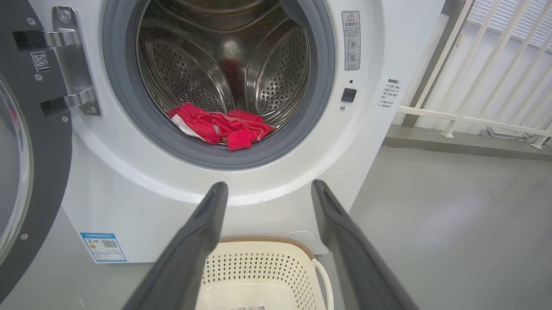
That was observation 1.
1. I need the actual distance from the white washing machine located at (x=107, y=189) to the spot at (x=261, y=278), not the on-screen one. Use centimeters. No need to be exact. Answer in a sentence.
I'd say 41 centimeters.
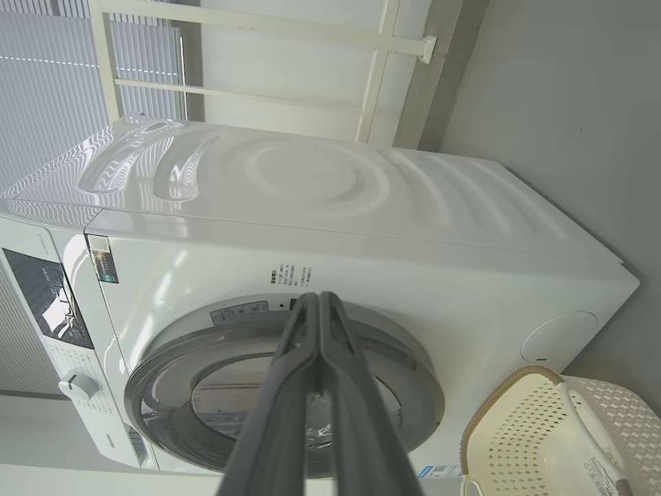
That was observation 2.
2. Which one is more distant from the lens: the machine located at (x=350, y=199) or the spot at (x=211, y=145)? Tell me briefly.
Probably the spot at (x=211, y=145).
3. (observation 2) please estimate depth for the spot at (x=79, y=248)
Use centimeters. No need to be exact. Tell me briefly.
35 centimeters, roughly.
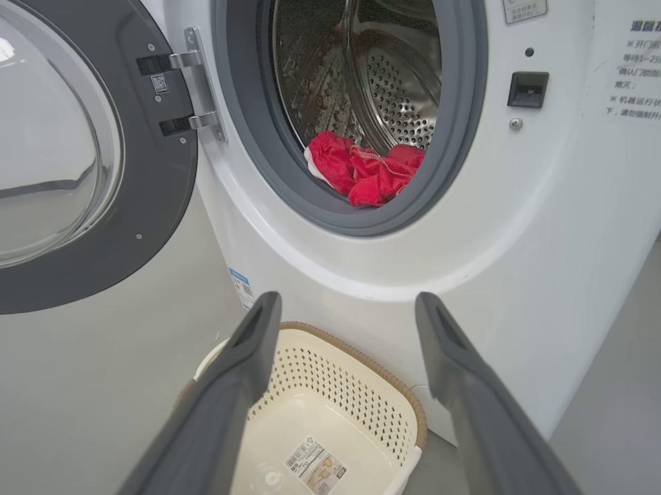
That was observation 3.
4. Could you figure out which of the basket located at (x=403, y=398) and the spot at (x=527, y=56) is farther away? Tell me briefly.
The basket located at (x=403, y=398), by depth.
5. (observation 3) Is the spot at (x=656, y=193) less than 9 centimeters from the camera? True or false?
false
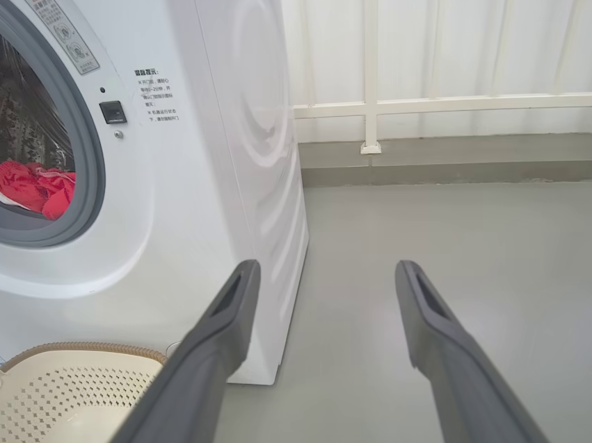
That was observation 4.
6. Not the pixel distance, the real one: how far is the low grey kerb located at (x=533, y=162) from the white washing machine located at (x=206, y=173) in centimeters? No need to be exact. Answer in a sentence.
It's about 112 centimeters.
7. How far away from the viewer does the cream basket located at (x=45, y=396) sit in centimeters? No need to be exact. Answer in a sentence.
The camera is 55 centimeters from the cream basket located at (x=45, y=396).
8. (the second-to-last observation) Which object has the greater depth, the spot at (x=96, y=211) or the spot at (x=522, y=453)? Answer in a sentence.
The spot at (x=96, y=211) is more distant.
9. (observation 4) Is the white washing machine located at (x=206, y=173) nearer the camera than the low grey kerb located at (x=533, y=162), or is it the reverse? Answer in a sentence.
The closer one is the white washing machine.
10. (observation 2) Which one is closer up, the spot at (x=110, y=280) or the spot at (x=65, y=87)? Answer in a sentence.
It's the spot at (x=110, y=280).
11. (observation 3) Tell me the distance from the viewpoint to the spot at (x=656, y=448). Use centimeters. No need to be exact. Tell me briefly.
43 centimeters.
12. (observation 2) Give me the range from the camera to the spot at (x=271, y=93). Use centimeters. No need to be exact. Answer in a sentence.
That's 123 centimeters.
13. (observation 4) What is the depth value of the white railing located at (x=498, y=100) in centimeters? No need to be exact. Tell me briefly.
Looks like 113 centimeters.
